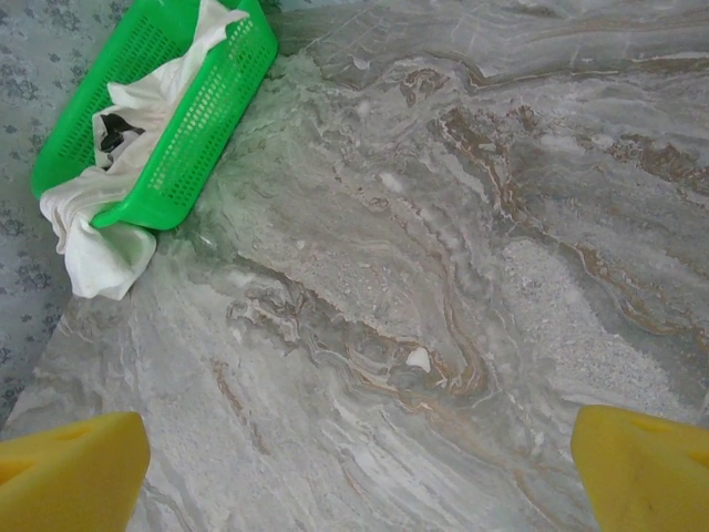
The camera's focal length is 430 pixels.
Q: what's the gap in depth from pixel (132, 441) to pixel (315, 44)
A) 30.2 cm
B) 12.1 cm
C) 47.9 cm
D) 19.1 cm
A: C)
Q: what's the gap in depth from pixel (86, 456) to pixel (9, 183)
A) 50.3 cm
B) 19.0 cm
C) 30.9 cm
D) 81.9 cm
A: A)
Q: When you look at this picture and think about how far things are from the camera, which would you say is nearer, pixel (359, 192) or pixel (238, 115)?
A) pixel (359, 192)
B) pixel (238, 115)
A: A)
